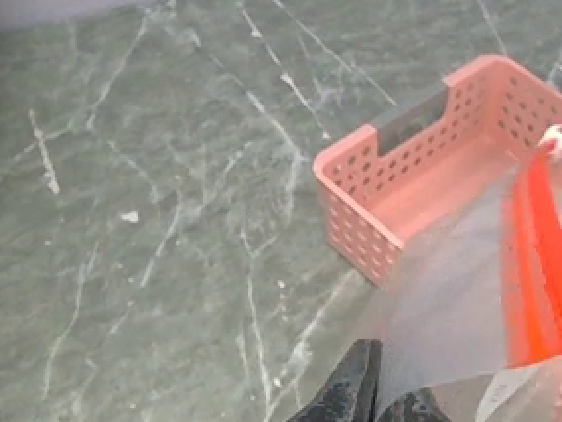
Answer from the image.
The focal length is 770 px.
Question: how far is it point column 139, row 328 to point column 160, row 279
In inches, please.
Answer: 1.7 in

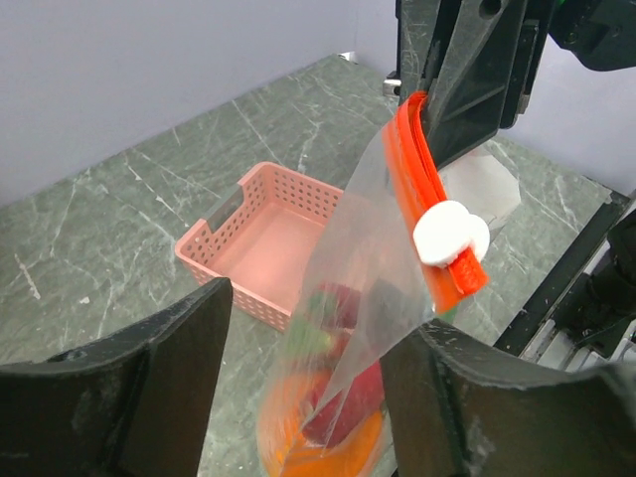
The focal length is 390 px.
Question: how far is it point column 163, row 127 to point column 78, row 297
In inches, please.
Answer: 15.4 in

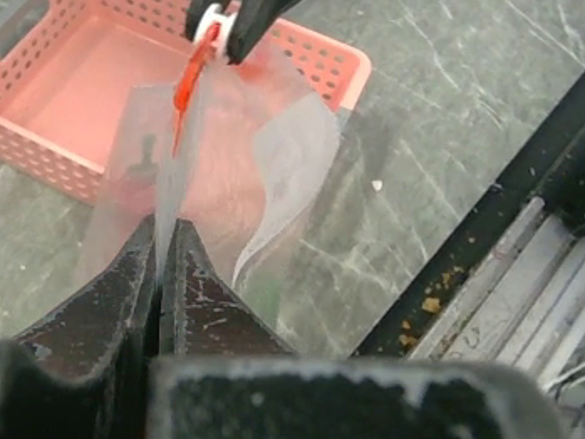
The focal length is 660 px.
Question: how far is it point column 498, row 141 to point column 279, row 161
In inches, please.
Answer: 17.7 in

